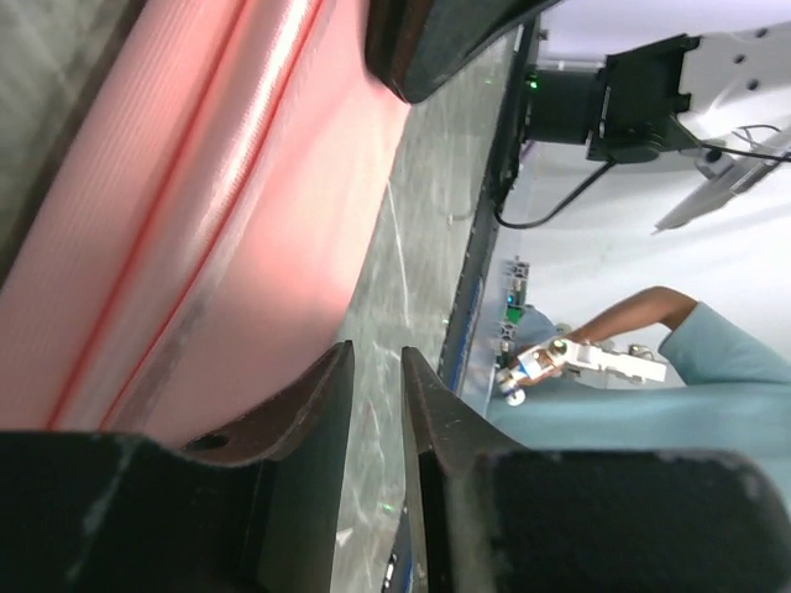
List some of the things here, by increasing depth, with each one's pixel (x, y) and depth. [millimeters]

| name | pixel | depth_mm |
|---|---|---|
| pink fabric | [204, 236] | 74 |
| green circuit board | [513, 315] | 946 |

